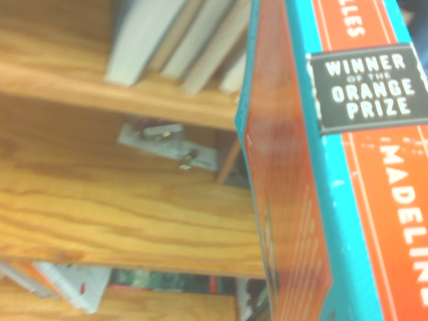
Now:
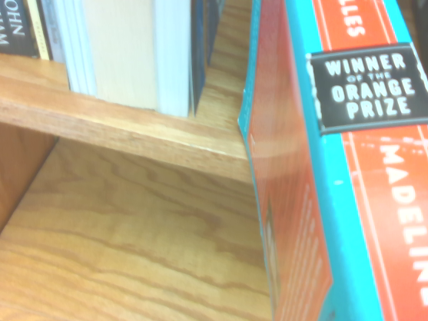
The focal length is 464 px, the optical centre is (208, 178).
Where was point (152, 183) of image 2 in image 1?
out of view
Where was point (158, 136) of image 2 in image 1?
out of view
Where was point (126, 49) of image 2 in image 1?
out of view
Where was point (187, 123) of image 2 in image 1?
out of view
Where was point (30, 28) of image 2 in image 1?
out of view
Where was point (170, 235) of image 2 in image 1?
out of view
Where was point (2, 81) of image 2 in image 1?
out of view
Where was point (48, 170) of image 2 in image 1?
out of view
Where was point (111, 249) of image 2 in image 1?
out of view
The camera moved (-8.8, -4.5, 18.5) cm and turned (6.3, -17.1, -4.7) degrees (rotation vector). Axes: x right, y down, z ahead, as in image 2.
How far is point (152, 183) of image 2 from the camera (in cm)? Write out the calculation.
Same point in image 1: out of view, so can't triangulate
Estimated depth ≈ 70.1 cm
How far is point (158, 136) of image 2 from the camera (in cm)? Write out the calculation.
Same point in image 1: out of view, so can't triangulate
Estimated depth ≈ 26.5 cm
